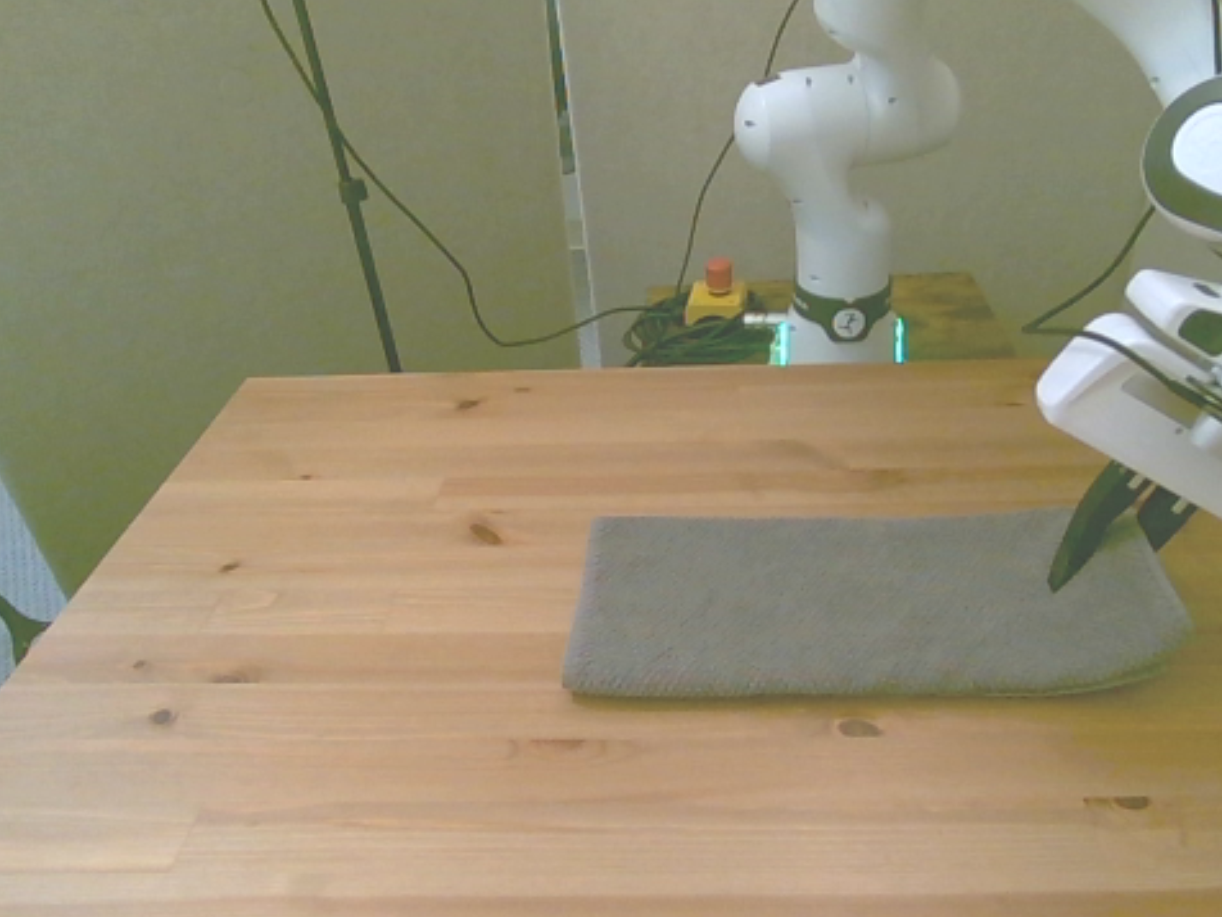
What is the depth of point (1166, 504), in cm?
63.1
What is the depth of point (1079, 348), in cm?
59.9
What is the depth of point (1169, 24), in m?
0.697
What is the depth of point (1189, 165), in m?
0.579
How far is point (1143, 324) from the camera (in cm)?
58.0
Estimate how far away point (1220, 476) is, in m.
0.613
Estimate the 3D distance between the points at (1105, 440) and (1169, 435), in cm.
3.7
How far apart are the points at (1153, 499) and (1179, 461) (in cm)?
3.9
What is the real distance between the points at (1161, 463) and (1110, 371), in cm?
7.3
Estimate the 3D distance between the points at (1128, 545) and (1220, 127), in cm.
25.7
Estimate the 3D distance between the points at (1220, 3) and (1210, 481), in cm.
33.3
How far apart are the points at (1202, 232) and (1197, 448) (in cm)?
12.8
